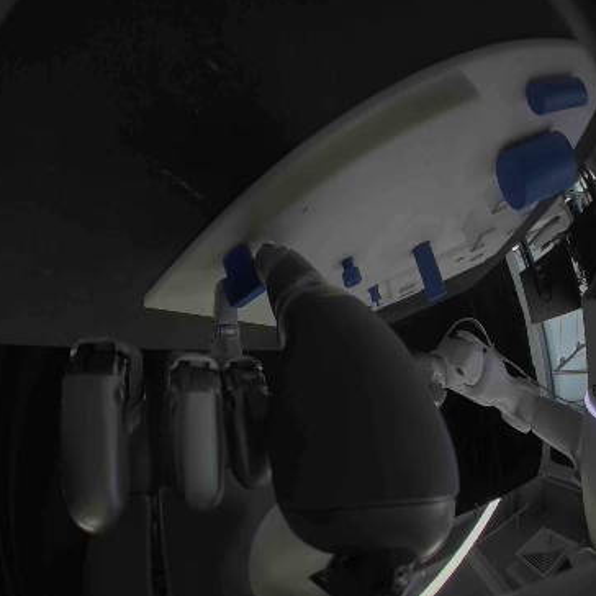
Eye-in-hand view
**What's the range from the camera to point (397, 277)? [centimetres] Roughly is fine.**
27 centimeters

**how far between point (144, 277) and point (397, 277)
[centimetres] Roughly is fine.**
27 centimeters

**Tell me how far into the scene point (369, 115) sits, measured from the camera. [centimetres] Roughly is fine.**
8 centimeters

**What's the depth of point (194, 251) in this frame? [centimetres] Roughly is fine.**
12 centimeters

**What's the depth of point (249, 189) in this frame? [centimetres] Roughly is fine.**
10 centimeters

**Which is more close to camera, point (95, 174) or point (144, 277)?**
point (95, 174)

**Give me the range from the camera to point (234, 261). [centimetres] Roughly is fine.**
13 centimeters

